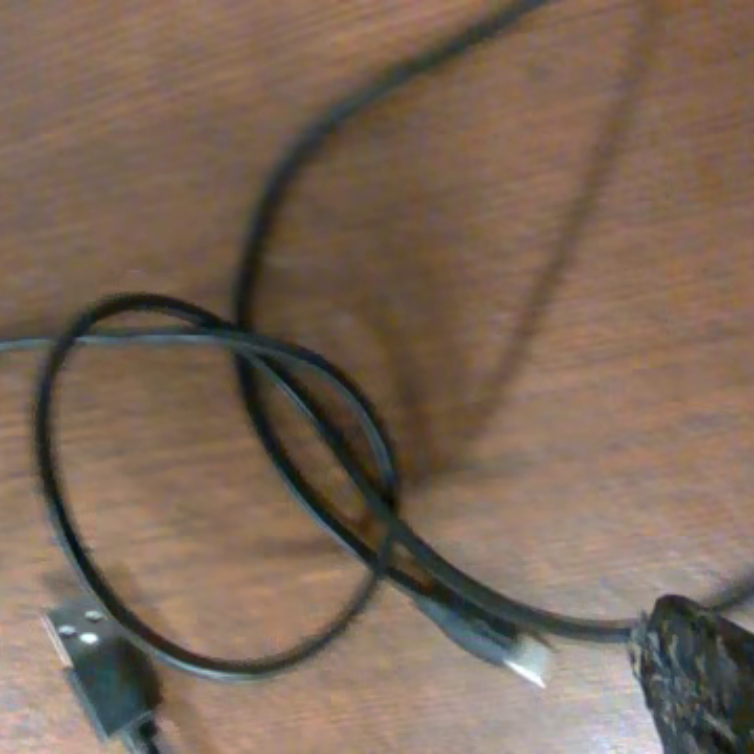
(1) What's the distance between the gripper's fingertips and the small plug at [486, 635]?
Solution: 60 millimetres
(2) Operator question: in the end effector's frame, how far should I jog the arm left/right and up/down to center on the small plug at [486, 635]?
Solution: 33 millimetres to the right; 36 millimetres down
